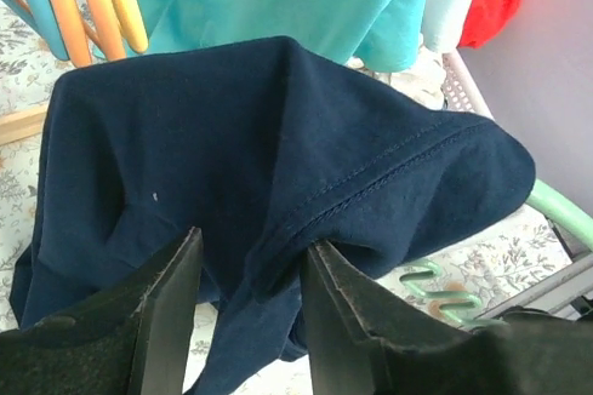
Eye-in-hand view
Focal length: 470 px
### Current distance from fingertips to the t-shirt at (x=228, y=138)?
3.8 centimetres

